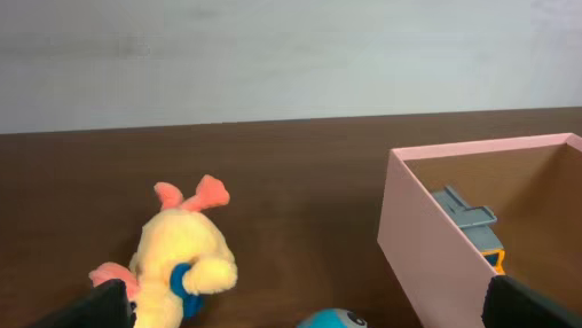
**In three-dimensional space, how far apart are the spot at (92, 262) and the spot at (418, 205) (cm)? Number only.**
29.5

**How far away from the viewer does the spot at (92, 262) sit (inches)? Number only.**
13.8

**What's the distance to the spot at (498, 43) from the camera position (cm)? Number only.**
61.5

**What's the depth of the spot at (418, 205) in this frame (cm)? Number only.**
27.9

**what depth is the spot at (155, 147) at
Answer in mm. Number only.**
553

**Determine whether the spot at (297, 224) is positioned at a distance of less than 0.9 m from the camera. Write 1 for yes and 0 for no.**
1

